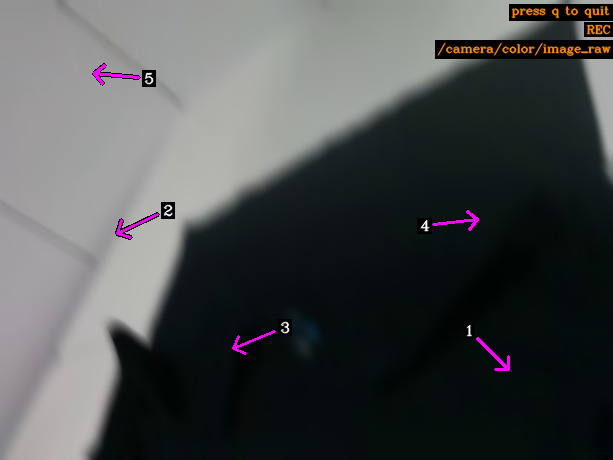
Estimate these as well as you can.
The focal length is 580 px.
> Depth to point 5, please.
42.3 inches
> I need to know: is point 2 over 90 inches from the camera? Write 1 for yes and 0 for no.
0
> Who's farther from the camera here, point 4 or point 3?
point 3
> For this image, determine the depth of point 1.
13.5 inches
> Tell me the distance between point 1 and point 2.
32.7 inches
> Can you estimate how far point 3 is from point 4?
10.4 inches
